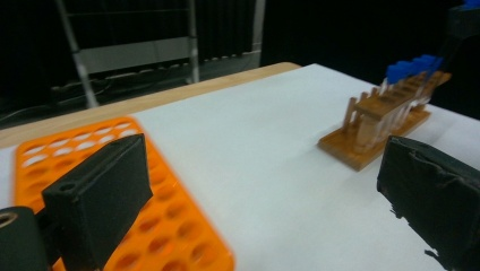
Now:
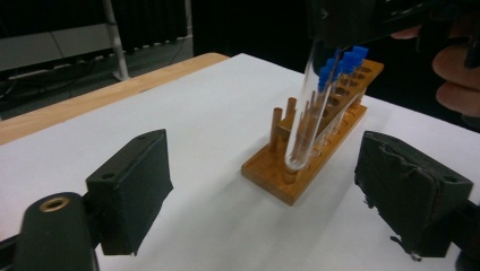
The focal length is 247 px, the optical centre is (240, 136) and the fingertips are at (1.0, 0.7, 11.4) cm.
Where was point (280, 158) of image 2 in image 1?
[350, 138]
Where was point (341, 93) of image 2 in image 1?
[407, 91]
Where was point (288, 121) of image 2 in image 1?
[364, 102]
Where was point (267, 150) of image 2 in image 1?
[340, 131]
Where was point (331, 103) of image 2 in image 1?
[397, 96]
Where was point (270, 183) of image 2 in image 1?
[340, 153]
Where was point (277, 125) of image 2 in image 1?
[356, 104]
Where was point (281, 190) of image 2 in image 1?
[350, 158]
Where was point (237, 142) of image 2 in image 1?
[313, 126]
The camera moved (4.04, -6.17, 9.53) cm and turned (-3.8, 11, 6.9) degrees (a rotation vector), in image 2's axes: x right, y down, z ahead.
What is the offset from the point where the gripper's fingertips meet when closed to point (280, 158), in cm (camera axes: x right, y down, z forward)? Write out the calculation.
In image 1: (350, 138)
Lens distortion: small
With the camera's turn undone = (350, 138) rotated by (3.8, -11, -6.9) degrees = (296, 112)
Disparity in y = 112 − 158 = -46 px
Pixels from centre = 112 − 136 = -24 px
Depth = (focal length × move down − pixels from centre × move ahead) ÷ disparity = (247 × (-6.17) − (-24) × 9.53) ÷ (-46) = (-1523.99 − (-228.72)) ÷ (-46) = -1295.27 ÷ (-46) = 28.2 cm
Right of the camera = (x − centre x) × depth ÷ focal length = (280 − 240) × 28.2 ÷ 247 = 4.6 cm
Down from the camera = (y − centre y) × depth ÷ focal length = (158 − 136) × 28.2 ÷ 247 = 2.5 cm
Offset = (right, down, depth) − fingertips = (4.6, 2.5, 28.2) − (1.0, 0.7, 11.4) = (3.6, 1.8, 16.8) cm
Is that point where the fingertips would close? no
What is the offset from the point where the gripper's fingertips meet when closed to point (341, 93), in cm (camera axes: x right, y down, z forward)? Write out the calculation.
In image 1: (407, 91)
Lens distortion: small
With the camera's turn undone = (407, 91) rotated by (3.8, -11, -6.9) degrees = (341, 64)
Disparity in y = 64 − 93 = -29 px
Pixels from centre = 64 − 136 = -72 px
Depth = (focal length × move down − pixels from centre × move ahead) ÷ disparity = (247 × (-6.17) − (-72) × 9.53) ÷ (-29) = (-1523.99 − (-686.16)) ÷ (-29) = -837.83 ÷ (-29) = 28.9 cm
Right of the camera ≈ 11.9 cm
Down from the camera ≈ -5.1 cm
Offset = (right, down, depth) − fingertips = (11.9, -5.1, 28.9) − (1.0, 0.7, 11.4) = (10.9, -5.8, 17.5) cm
Is that point where the fingertips would close? no
